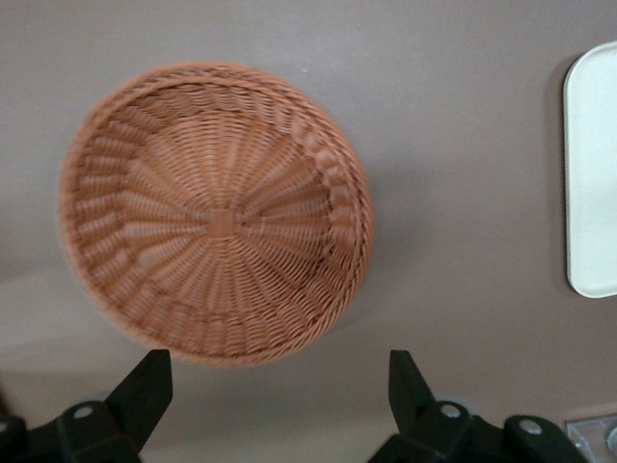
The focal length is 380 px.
How far must I push the gripper forward so the fingertips line up with the round reddish-brown woven wicker basket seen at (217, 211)?
9.1 in
Left or right of the gripper: the round reddish-brown woven wicker basket?
left
The tray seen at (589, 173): offset from the fingertips, in the hand frame?
12.0 in right; 3.1 in up; 9.5 in forward
Need the vertical delta between the gripper's pointing axis and the round reddish-brown woven wicker basket in end-effector coordinates.
1.6 in up
